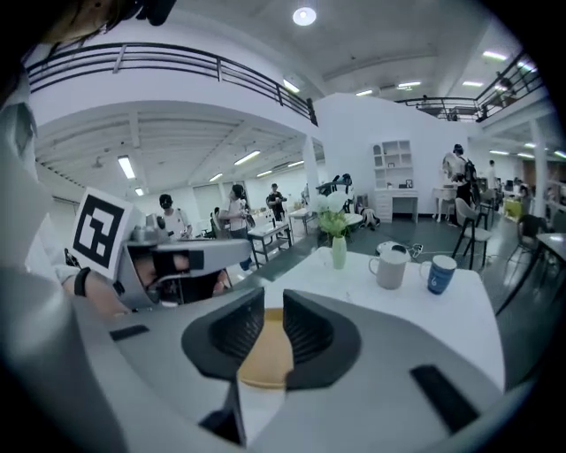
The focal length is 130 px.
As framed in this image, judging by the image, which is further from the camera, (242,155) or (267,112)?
(242,155)

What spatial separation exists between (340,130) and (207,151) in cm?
357.6

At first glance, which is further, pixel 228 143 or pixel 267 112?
pixel 228 143

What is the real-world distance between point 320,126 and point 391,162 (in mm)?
2150

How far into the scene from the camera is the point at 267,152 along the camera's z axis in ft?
13.73

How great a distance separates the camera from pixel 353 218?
1292 millimetres

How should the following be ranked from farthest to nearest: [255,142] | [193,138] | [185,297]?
[255,142] → [193,138] → [185,297]

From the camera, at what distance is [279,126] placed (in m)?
2.25

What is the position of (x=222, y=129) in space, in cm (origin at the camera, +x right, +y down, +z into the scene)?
(-109.4, -194.5, 224.3)

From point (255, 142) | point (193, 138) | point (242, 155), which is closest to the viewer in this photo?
point (193, 138)

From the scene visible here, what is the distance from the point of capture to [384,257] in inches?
12.35

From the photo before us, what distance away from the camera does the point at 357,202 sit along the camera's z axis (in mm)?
2862

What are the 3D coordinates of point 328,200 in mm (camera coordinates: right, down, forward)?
(160, -78, 391)

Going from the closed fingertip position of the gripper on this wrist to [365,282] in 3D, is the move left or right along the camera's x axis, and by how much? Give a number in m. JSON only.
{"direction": "right", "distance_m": 0.289}

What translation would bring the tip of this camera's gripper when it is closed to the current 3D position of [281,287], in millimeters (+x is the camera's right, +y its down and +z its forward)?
(24, 162, 328)

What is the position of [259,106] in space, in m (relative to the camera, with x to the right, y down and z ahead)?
(-0.278, -1.953, 1.744)

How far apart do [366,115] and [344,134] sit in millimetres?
753

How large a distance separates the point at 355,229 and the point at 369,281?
8.706 ft

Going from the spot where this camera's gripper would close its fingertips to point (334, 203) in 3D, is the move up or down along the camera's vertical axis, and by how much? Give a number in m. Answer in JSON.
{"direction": "up", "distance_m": 0.117}

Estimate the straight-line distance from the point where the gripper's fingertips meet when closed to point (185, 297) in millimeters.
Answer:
107

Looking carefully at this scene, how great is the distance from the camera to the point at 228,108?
1.38m

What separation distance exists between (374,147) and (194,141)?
4113 millimetres

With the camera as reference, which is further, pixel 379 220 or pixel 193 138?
pixel 379 220

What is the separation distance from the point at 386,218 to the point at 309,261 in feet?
10.21

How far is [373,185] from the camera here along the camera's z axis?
2.84 metres

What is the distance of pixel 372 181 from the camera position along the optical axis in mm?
2824

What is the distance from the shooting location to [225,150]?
296.8 cm
